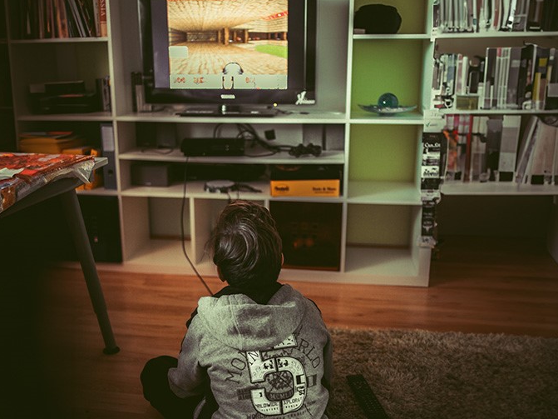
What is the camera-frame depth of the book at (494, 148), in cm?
276.4
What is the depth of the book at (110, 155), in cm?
281.2
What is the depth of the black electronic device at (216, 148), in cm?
277.7
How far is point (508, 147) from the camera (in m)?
2.752
